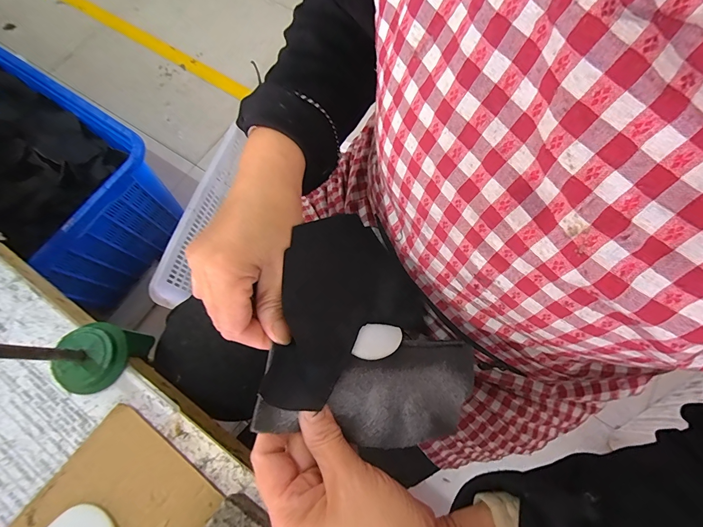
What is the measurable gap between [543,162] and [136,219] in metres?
1.054

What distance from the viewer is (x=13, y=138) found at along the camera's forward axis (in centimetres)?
94.7

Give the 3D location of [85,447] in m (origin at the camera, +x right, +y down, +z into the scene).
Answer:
(-0.226, 0.156, 0.295)

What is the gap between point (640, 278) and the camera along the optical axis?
5.30 inches

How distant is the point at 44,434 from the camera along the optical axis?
0.303m

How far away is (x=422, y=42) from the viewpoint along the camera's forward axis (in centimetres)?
17.9

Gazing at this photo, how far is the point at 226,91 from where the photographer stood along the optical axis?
1382 mm

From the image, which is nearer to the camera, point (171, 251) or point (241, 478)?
point (241, 478)

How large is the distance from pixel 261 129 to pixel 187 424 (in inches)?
10.08

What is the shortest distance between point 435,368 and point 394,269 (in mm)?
90

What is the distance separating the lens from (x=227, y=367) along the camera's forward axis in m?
0.376

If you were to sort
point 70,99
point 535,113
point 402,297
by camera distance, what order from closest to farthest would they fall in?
point 535,113 → point 402,297 → point 70,99

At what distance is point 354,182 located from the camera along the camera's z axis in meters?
0.389

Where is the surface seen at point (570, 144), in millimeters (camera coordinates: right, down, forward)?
(82, -44, 130)

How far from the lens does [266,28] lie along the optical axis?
1.472 meters

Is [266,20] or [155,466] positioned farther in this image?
[266,20]

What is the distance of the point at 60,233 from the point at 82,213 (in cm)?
6.1

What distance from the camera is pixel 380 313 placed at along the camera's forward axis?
11.21 inches

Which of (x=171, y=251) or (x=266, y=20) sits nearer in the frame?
(x=171, y=251)

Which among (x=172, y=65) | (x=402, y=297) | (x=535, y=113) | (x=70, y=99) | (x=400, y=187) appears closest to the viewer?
(x=535, y=113)

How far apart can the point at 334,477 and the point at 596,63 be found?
0.229 m

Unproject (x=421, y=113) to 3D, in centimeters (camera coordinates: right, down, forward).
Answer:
(3.7, -8.0, 18.5)

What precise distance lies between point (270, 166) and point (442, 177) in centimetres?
12.0
